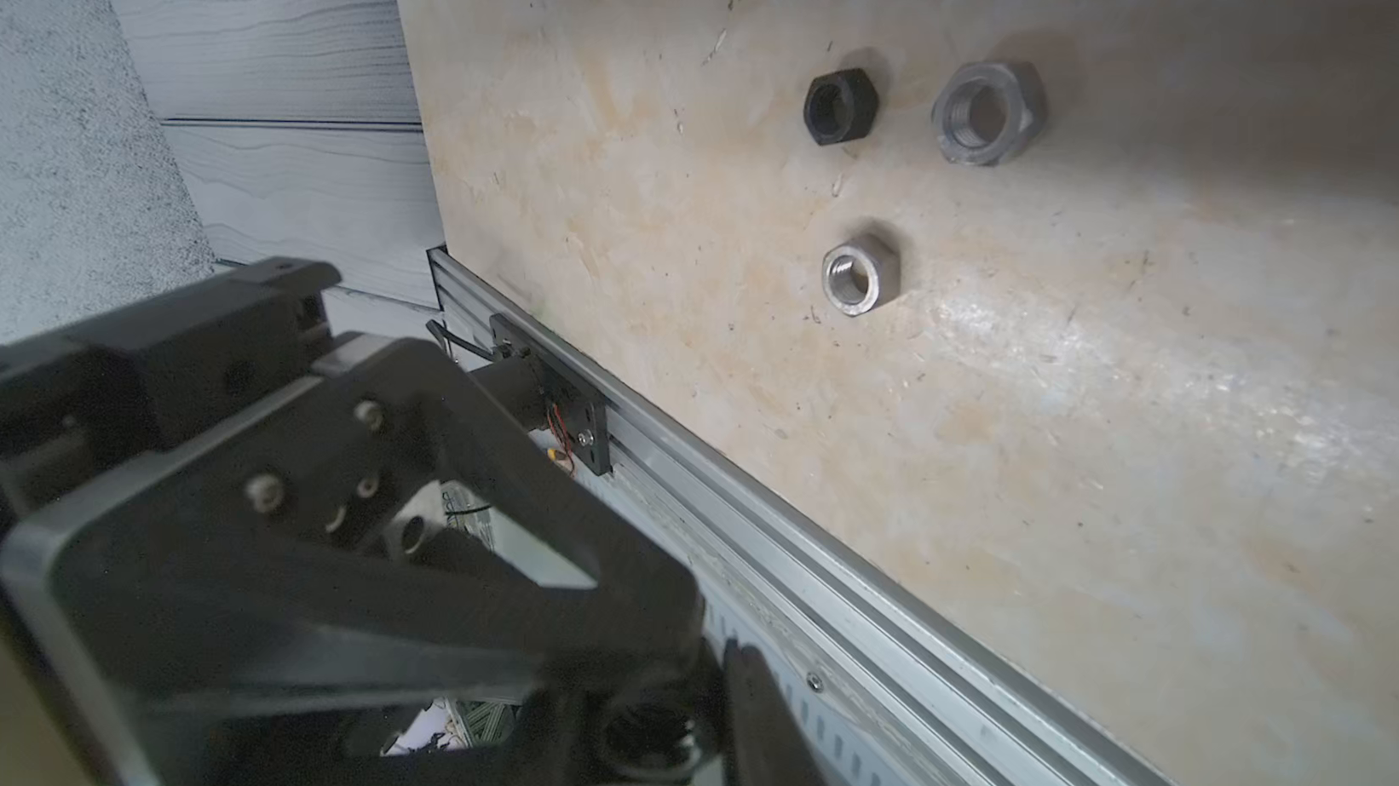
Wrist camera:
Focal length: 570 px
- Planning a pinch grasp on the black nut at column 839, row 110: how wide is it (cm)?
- 2.4 centimetres
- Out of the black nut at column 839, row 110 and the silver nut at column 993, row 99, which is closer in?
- the silver nut
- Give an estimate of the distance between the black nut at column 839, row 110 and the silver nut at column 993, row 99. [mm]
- 51 millimetres
